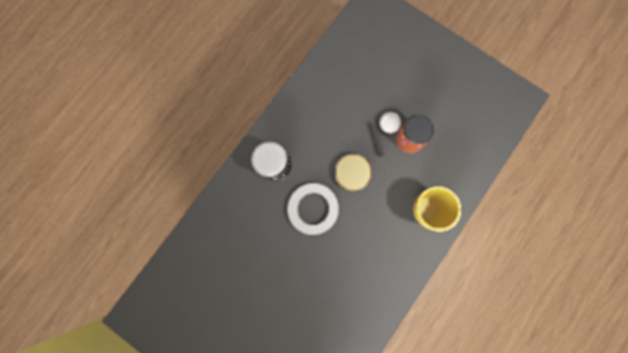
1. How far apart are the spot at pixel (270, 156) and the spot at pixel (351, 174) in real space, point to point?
19 cm
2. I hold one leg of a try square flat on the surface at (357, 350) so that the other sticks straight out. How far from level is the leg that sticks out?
90 deg
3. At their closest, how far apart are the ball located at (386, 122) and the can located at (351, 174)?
8 cm
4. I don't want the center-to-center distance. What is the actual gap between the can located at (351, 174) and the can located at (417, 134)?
8 cm
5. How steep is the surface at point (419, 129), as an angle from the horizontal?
0 deg
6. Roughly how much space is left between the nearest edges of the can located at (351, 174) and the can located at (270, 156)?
10 cm
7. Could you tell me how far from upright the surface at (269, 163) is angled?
90 deg
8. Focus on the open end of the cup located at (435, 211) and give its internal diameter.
8 cm
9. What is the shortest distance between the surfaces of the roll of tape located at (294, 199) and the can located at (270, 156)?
4 cm
